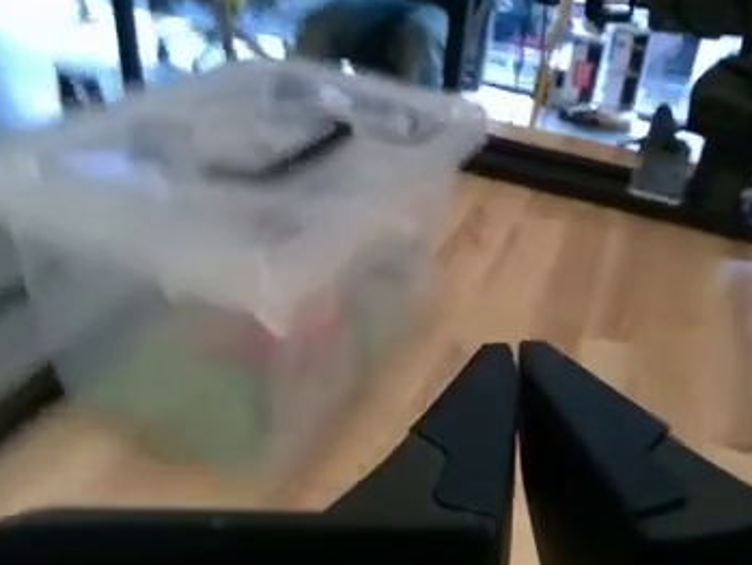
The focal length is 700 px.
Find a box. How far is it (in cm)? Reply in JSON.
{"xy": [223, 240], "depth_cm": 30.3}
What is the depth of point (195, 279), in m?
0.304
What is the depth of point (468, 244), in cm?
63.0
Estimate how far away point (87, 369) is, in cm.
40.3
